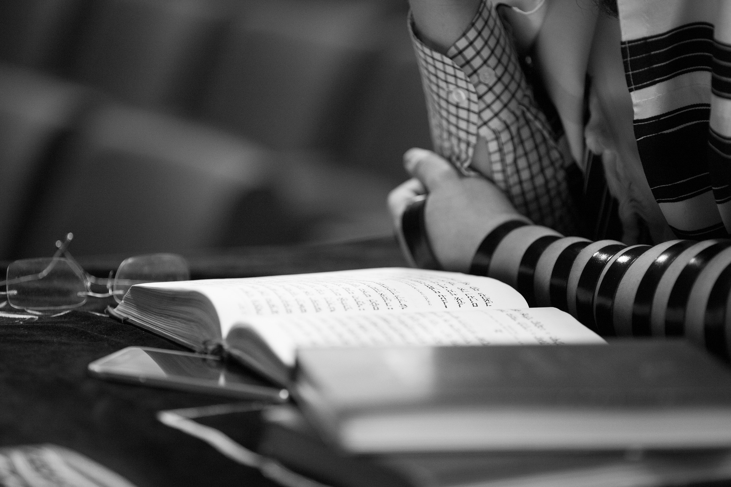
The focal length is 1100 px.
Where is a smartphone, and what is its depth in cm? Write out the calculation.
Position in the image: (183, 373)
Edges: (88, 364), (287, 392)
Size in pixels = √((287 − 88)² + (392 − 364)²) = 201 px
Actual size ≈ 9.6 cm
Depth = focal length × actual size / size in pixels = 1100 × 9.6 / 201 = 52.5 cm
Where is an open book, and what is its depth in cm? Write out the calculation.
Position in the image: (343, 315)
Edges: (112, 312), (602, 341)
Size in pixels = √((602 − 112)² + (341 − 312)²) = 491 px
Actual size ≈ 25.7 cm
Depth = focal length × actual size / size in pixels = 1100 × 25.7 / 491 = 57.6 cm
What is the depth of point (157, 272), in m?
0.775
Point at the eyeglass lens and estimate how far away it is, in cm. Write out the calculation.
Position in the image: (47, 287)
Edges: (9, 283), (85, 285)
Size in pixels = √((85 − 9)² + (285 − 283)²) = 76 px
Actual size ≈ 5.1 cm
Depth = focal length × actual size / size in pixels = 1100 × 5.1 / 76 = 73.8 cm
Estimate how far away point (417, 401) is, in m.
0.437
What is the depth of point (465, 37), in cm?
74.1
